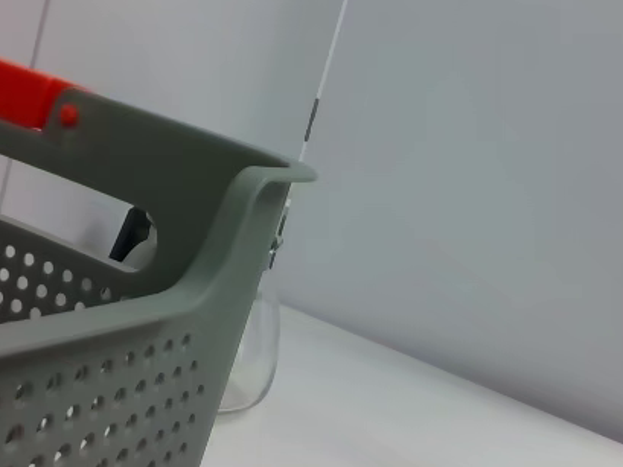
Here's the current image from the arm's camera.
[request] At what distance from the camera does the point at (191, 139) appear? Roughly is fine.
[reply] Looks like 354 millimeters.
[request] Give me the range from the camera to the point at (352, 286). Roughly is fine.
[reply] Approximately 898 millimeters.
[request] Measure how far the point at (191, 139) and the point at (498, 444) are from each other. Roughly is fine.
[reply] Straight line: 434 millimeters.
[request] depth of the point at (498, 444)
Roughly is fine.
[reply] The depth is 696 millimeters.
[request] Determine whether the point at (489, 219) is located at a distance greater than 500 millimeters from the camera.
[reply] yes
